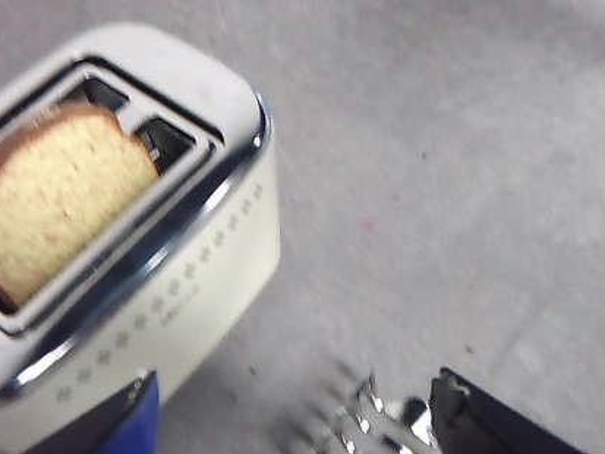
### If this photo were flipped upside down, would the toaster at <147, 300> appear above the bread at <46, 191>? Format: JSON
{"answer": "yes"}

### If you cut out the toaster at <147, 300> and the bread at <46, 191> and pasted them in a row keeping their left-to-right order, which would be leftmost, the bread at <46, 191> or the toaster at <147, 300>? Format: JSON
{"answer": "the bread"}

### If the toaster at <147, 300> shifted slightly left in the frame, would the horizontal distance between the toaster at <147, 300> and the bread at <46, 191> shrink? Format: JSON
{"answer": "yes"}

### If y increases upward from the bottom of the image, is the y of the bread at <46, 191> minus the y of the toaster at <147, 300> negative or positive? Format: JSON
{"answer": "positive"}

